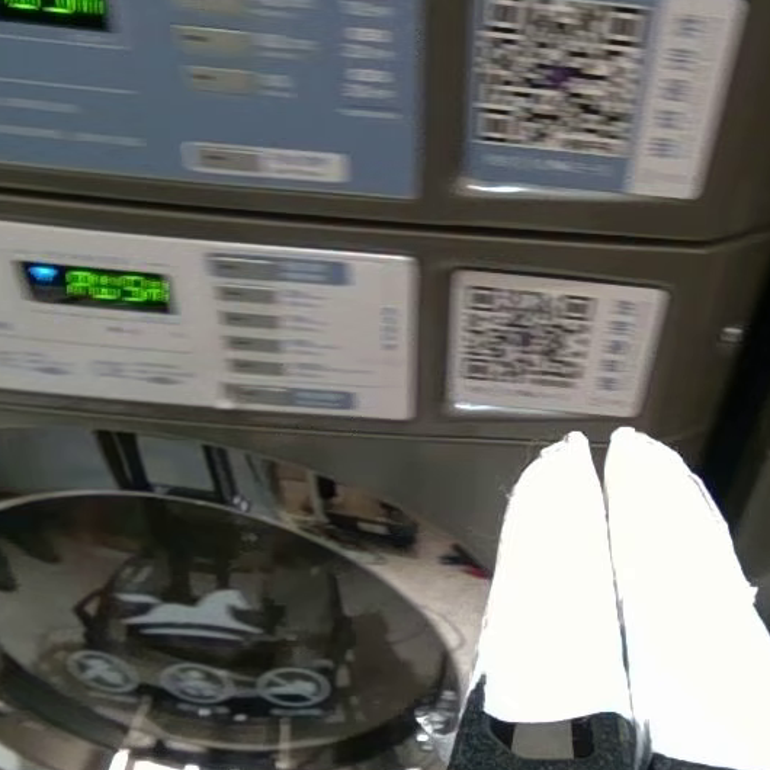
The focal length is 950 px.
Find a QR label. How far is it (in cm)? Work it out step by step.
Pixel: (560, 64)
Opposite edges: (475, 64), (641, 82)
Apparent span = sqrt((641 - 475)^2 + (82 - 64)^2) = 167 px
True span: about 6.6 cm
Distance from the camera = focal length * true span / apparent span = 950 * 6.6 / 167 = 37.5 cm
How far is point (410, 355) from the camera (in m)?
0.476
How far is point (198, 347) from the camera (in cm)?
47.1
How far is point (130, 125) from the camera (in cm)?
38.3
